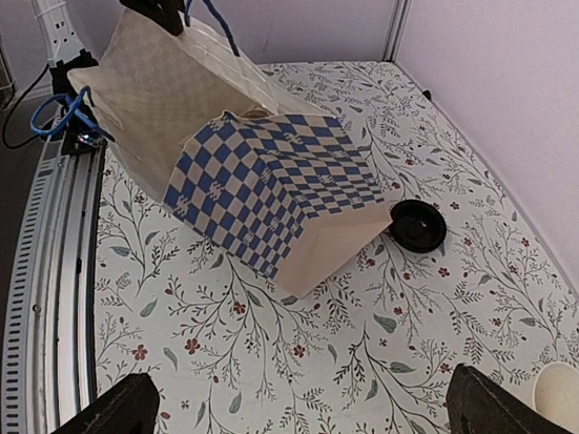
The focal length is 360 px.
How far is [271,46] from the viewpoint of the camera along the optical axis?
2.748 feet

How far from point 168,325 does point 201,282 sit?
7.0 centimetres

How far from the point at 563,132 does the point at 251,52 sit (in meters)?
0.721

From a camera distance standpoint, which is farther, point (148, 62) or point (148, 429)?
point (148, 62)

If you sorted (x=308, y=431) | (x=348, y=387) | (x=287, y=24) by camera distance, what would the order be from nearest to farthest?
(x=308, y=431), (x=348, y=387), (x=287, y=24)

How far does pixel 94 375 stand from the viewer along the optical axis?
1.127ft

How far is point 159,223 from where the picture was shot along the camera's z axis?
48.8 centimetres

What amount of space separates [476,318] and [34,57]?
103.1 cm

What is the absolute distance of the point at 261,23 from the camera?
78.0cm

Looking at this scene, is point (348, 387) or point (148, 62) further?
point (348, 387)

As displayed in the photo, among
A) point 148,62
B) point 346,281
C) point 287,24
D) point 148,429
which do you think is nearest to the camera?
point 148,429

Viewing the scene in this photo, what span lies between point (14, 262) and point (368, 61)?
0.968 metres

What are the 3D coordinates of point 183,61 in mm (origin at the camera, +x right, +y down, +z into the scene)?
(-92, -133, 279)

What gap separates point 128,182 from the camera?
0.531 m

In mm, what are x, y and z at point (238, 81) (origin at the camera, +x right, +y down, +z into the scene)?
(-43, -112, 282)

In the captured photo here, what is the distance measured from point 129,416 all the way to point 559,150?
66.4 centimetres

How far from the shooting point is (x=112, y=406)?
0.238 feet

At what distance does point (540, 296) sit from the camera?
0.456 m

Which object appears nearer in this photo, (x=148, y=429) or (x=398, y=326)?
(x=148, y=429)

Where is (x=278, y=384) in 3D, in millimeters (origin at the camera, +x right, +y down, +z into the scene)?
(-12, 184, 365)

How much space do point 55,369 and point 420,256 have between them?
50.7 cm

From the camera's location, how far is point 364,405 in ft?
1.165

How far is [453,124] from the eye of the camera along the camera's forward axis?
74.7 cm
